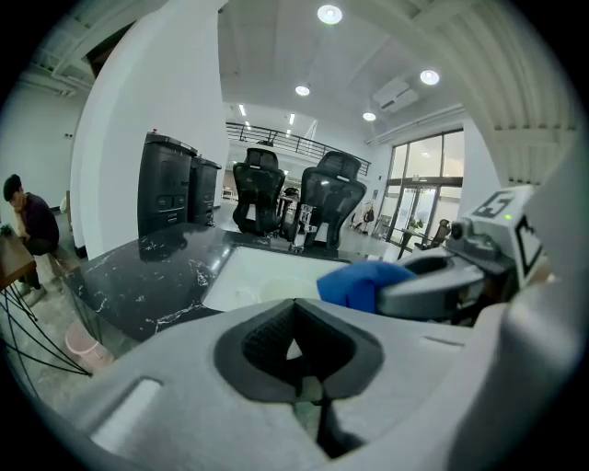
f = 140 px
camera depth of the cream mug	Can't see any cream mug.
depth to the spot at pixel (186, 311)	0.5 ft.
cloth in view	YES.
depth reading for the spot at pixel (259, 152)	3.5 ft.
